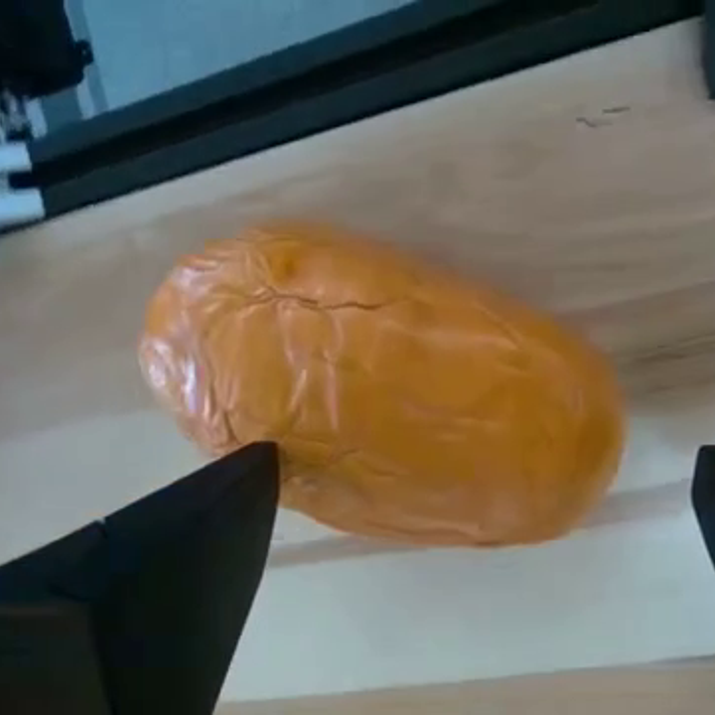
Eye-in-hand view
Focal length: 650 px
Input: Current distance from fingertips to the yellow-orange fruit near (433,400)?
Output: I'd put it at 1.8 cm.
